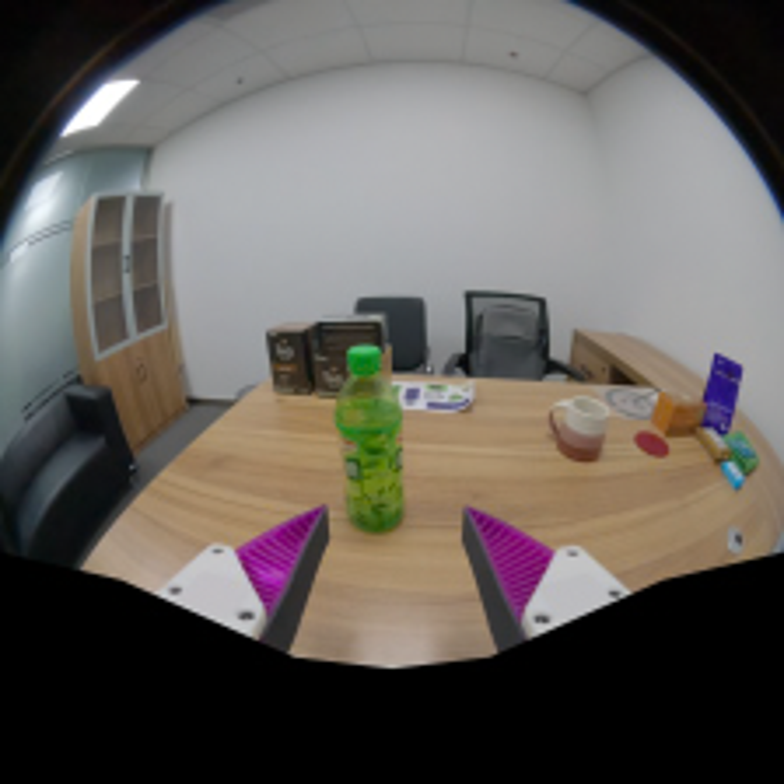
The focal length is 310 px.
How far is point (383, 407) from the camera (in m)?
0.26
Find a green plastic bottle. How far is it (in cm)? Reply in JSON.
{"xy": [369, 446], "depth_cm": 26.9}
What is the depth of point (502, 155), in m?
1.29
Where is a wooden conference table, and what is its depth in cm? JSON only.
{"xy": [421, 579], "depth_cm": 25.8}
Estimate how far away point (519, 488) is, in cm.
37.2
